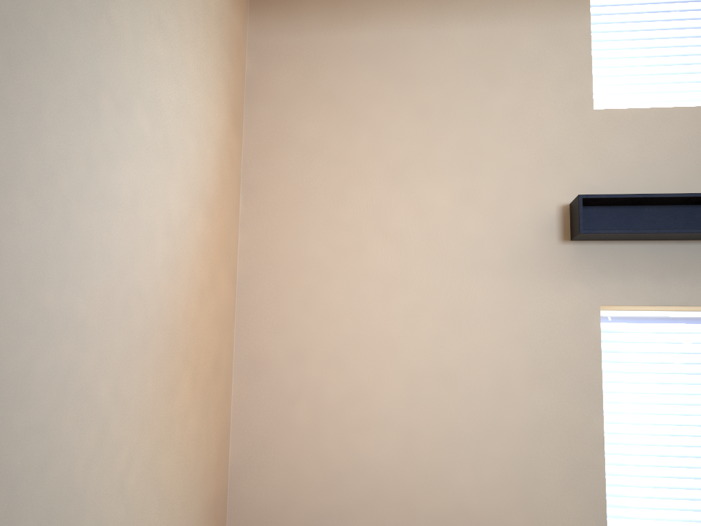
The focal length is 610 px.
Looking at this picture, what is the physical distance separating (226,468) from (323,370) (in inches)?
31.0

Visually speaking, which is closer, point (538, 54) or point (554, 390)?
point (554, 390)

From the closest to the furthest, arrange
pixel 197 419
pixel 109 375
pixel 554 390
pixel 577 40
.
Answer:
pixel 109 375 < pixel 197 419 < pixel 554 390 < pixel 577 40

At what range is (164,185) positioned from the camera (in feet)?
8.66

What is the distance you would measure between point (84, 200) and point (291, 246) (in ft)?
5.58

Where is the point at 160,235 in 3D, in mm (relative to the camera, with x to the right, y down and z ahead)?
(-813, -187, 2598)

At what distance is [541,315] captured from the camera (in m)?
3.41

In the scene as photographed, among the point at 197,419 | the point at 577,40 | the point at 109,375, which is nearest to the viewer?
the point at 109,375

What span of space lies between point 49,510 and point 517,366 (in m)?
2.42

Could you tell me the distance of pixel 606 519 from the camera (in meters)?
3.24

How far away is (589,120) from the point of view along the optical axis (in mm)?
3513

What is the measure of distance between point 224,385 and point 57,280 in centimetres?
169

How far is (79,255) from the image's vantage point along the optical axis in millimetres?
1993

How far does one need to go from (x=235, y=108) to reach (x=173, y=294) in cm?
139

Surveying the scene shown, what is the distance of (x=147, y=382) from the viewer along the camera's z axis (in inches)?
97.7

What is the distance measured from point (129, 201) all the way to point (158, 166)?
1.01 ft

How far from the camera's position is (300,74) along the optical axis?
12.4 ft

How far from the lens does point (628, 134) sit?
3475 millimetres

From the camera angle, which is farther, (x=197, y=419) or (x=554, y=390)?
(x=554, y=390)

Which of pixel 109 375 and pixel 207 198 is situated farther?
pixel 207 198

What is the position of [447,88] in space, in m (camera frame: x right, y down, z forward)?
(0.58, -1.15, 3.64)

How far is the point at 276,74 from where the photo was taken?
3.79 meters

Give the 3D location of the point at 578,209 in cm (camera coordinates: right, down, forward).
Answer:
(123, -37, 326)
